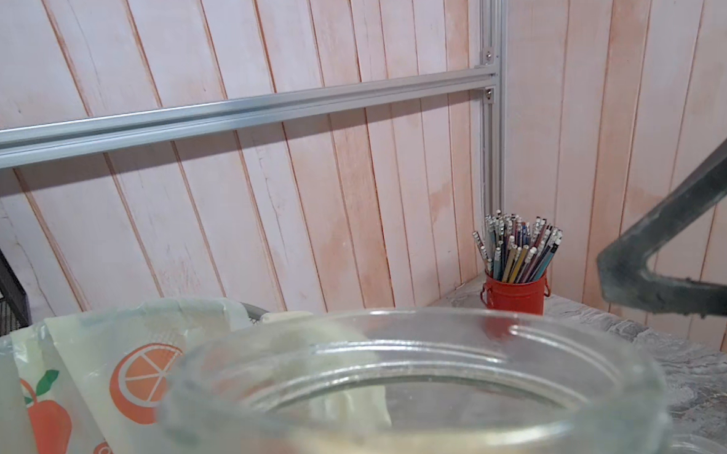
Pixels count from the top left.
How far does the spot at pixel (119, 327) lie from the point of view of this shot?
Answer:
0.286 meters
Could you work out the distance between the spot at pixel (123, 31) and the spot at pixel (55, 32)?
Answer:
0.056 meters
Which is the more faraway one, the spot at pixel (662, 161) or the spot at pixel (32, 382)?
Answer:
the spot at pixel (662, 161)
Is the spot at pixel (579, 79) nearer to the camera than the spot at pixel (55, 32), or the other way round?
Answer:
the spot at pixel (55, 32)
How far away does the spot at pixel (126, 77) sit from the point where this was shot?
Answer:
0.499 meters
